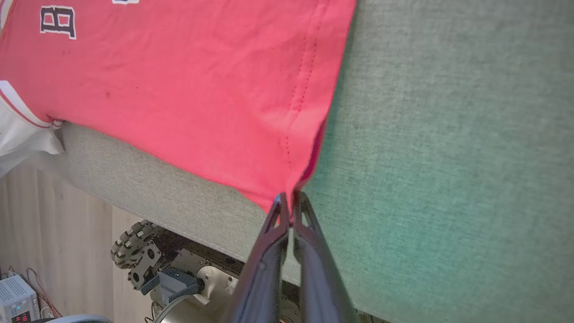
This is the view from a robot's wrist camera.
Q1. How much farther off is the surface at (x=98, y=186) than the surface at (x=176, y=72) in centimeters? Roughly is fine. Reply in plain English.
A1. Along the optical axis, the surface at (x=98, y=186) is offset behind the surface at (x=176, y=72) by 8 centimetres.

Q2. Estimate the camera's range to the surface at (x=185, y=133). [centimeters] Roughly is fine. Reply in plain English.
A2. Relative to the camera, the surface at (x=185, y=133) sits at a depth of 16 centimetres.

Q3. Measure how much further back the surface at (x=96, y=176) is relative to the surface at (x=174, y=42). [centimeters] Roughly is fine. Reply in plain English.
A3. Seen from the camera, the surface at (x=96, y=176) lies further off than the surface at (x=174, y=42) by about 8 centimetres.

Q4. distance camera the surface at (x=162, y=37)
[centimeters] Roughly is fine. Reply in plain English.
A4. The z-distance from the camera to the surface at (x=162, y=37) is 15 centimetres.

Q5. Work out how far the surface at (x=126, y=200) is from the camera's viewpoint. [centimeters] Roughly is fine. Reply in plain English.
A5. Seen from the camera, the surface at (x=126, y=200) lies at a depth of 22 centimetres.

